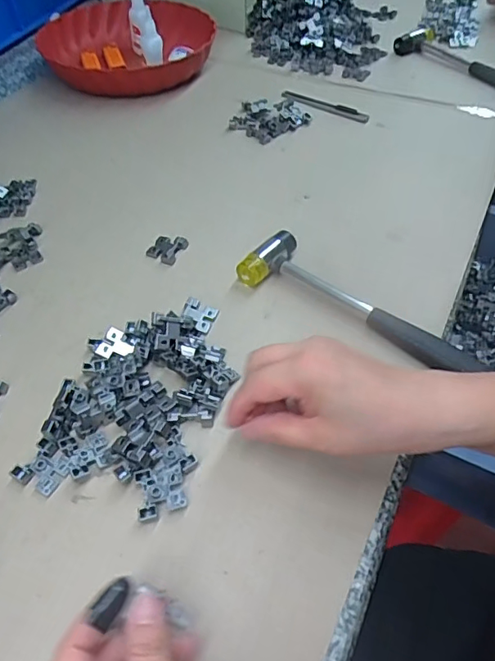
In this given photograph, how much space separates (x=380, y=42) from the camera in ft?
2.600

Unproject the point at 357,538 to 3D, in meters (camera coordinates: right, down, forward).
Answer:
(0.068, 0.128, 0.318)

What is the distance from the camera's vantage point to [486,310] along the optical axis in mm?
736

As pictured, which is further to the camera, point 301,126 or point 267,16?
point 267,16

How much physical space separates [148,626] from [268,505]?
0.111m

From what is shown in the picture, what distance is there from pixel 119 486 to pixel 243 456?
8.4cm

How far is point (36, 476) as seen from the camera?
34.3 centimetres

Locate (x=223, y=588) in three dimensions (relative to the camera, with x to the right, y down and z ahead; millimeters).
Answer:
(-14, 151, 301)

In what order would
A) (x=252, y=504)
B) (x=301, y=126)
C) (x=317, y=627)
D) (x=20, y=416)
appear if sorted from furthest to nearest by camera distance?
(x=301, y=126) > (x=20, y=416) > (x=252, y=504) > (x=317, y=627)

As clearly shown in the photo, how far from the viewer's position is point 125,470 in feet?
1.110

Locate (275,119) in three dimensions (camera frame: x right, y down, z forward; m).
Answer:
(0.034, -0.258, 0.634)

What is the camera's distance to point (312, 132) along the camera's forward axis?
0.636 metres

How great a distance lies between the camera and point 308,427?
0.995 ft

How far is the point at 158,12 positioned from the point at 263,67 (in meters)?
0.216

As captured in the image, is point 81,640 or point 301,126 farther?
point 301,126

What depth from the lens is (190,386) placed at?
0.381 meters

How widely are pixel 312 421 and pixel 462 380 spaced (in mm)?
93

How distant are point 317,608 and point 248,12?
880 millimetres

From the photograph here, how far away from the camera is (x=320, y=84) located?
71.8cm

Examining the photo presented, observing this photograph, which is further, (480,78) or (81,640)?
(480,78)

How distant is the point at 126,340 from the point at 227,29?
2.267 feet

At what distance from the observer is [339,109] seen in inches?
25.94

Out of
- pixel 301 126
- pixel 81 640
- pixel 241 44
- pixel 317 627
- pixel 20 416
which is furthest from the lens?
pixel 241 44
